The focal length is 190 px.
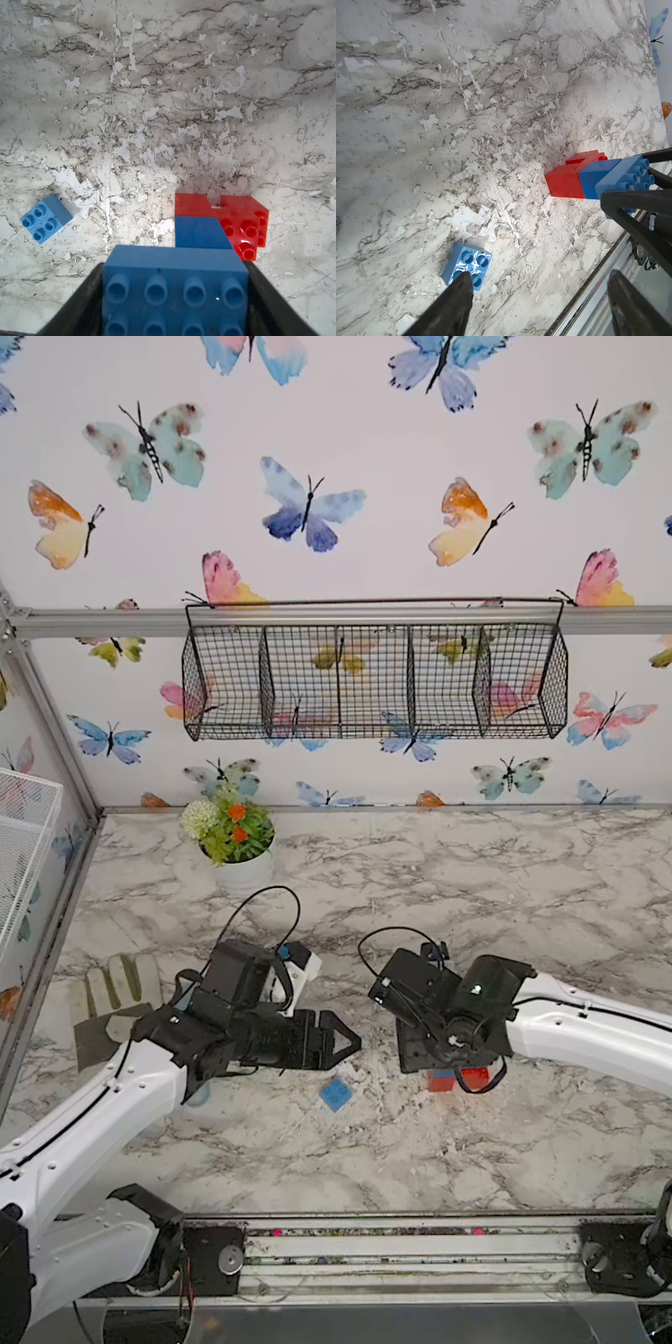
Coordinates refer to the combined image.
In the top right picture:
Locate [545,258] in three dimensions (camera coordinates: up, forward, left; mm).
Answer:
(-115, 247, -57)

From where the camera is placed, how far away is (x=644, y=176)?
0.450 feet

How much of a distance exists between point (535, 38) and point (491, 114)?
0.427ft

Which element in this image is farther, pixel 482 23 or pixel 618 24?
pixel 618 24

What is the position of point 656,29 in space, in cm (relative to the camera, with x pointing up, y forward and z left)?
(41.0, 52.5, -48.0)

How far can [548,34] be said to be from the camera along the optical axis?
272 millimetres

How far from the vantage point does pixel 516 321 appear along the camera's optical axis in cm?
22.1

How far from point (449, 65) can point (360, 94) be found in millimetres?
78

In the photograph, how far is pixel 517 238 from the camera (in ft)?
0.751

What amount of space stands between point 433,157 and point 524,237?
135 millimetres

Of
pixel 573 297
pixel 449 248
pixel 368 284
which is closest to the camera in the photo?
pixel 368 284

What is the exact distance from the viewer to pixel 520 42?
0.247 meters

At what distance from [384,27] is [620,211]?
9.23 inches

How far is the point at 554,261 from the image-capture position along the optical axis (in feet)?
0.836

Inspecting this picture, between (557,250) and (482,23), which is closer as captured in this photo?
(482,23)

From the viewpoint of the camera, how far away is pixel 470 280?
9.4cm

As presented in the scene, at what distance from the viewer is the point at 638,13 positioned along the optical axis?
1.448 ft

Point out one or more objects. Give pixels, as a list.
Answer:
- half-built giraffe (597, 176)
